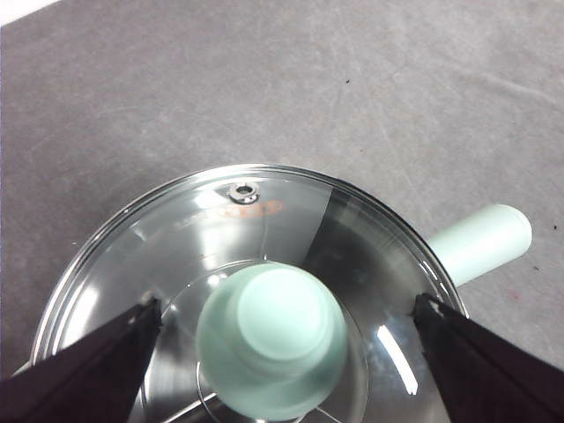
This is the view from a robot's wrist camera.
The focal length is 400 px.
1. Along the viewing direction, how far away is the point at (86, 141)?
The camera is 345 millimeters from the point at (86, 141).
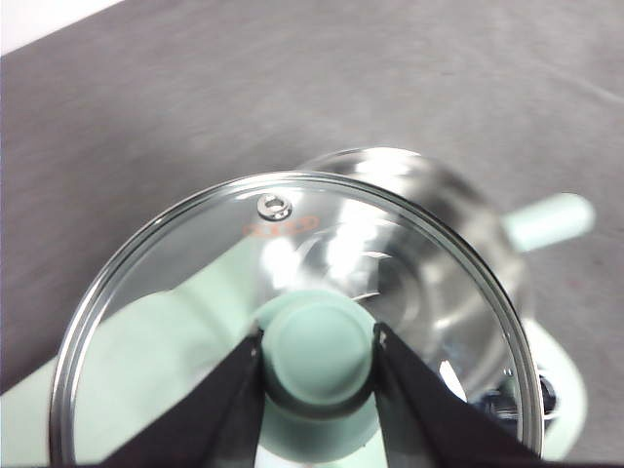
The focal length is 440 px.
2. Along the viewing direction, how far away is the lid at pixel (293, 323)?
The camera is 110 millimeters from the lid at pixel (293, 323).
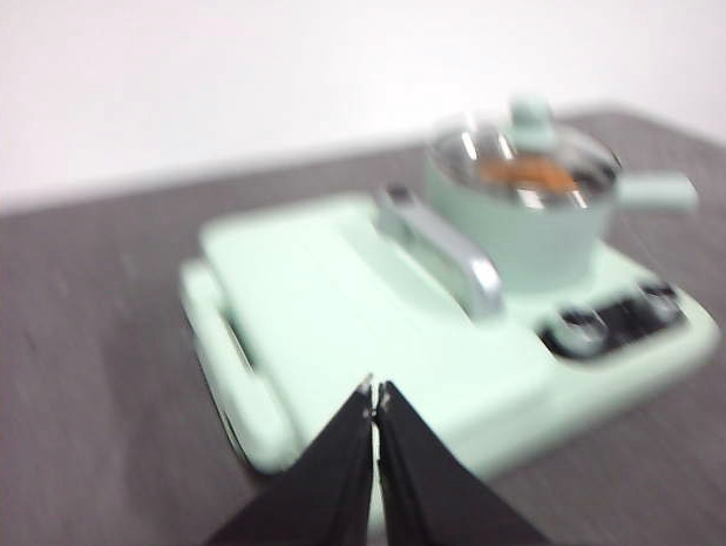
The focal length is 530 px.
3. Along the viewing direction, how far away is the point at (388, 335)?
The camera is 335 millimeters from the point at (388, 335).
